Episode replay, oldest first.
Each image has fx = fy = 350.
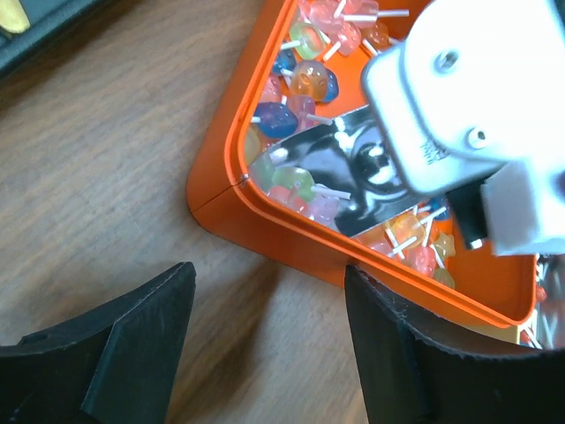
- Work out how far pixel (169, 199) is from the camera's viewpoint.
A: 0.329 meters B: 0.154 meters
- B
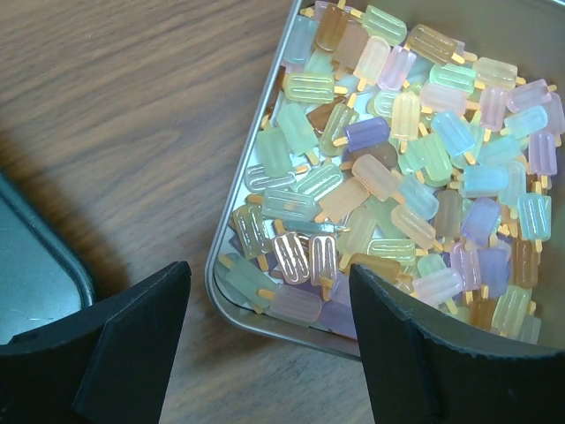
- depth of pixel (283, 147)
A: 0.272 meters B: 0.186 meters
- B
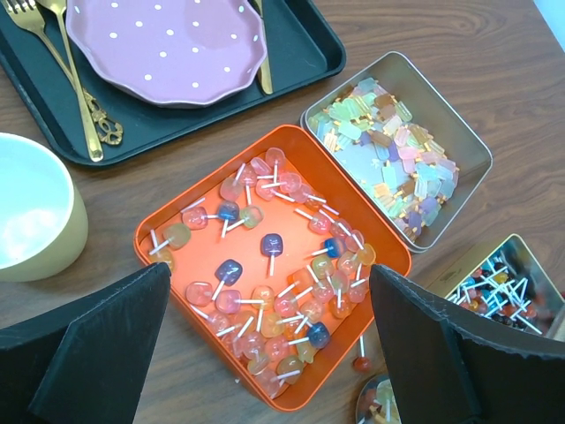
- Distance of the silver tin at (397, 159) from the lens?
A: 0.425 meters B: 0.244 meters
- A
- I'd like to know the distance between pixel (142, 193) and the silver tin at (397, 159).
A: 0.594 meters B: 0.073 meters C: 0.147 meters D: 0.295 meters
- D
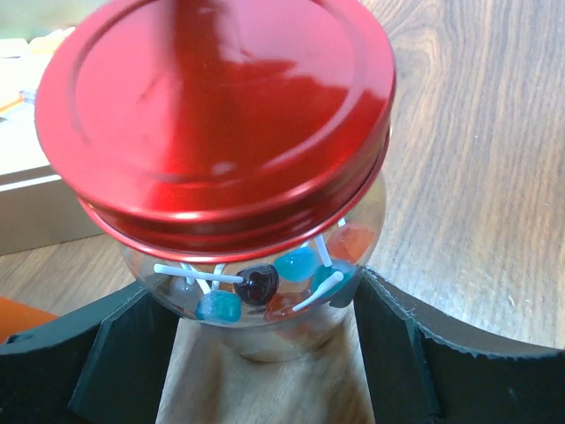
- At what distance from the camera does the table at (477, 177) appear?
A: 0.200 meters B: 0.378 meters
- A
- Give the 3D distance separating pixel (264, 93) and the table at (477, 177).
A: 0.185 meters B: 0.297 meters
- A
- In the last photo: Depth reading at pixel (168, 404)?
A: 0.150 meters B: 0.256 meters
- A
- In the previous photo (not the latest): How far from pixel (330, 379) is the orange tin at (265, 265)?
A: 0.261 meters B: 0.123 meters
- B
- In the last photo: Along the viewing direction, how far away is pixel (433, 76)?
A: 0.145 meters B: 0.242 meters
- B
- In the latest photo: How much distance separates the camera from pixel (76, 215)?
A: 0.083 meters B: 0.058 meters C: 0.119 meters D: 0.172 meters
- D
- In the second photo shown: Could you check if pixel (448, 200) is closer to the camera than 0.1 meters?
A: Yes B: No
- B
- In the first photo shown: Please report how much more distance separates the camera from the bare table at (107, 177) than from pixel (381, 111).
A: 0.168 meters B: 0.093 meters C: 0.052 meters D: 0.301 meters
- C
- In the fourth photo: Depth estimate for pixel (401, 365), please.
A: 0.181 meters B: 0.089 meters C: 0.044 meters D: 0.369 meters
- B
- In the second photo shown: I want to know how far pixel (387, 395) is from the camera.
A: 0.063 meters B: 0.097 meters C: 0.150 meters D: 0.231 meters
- B
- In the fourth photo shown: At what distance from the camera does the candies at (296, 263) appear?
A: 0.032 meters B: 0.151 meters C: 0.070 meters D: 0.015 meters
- C
